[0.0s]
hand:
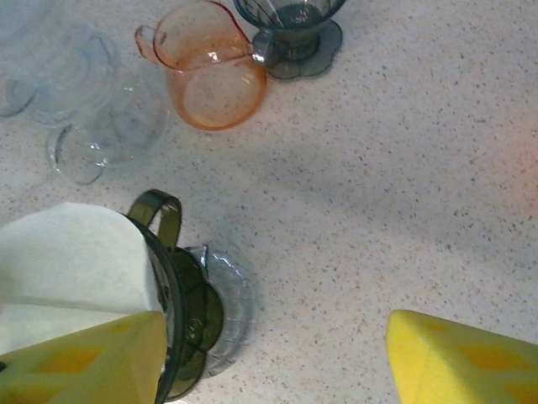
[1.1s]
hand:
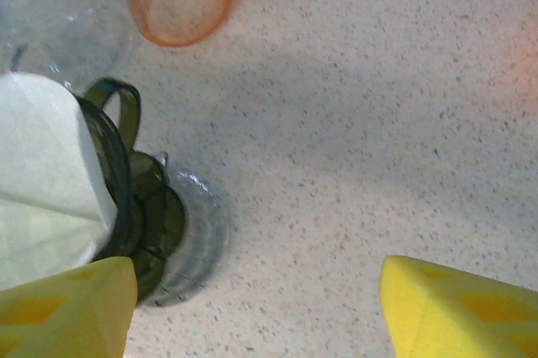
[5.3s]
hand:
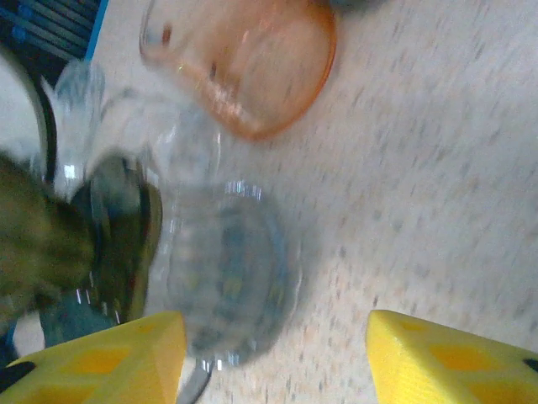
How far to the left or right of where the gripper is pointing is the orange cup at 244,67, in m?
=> left: 0.022 m
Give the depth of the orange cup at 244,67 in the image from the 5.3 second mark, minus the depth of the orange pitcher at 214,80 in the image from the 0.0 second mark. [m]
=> -0.108 m
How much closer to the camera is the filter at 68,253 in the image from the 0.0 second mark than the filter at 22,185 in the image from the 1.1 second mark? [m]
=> 0.026 m
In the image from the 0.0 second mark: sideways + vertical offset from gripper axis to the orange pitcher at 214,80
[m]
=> left: 0.065 m, up: 0.035 m
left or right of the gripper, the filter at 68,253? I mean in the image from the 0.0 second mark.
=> left
